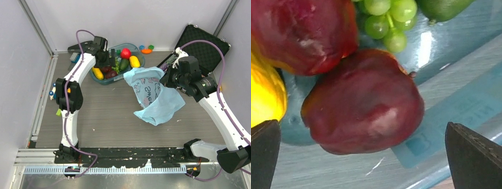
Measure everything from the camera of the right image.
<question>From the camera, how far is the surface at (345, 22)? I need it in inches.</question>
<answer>7.5in</answer>
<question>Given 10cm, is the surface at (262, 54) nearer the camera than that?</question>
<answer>no</answer>
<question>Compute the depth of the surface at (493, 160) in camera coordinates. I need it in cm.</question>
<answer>9.6cm</answer>
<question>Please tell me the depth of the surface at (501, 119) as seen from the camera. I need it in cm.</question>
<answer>20.9cm</answer>
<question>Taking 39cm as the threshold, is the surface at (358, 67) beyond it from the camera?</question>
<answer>no</answer>
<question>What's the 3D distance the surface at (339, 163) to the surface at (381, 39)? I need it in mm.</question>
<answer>116mm</answer>
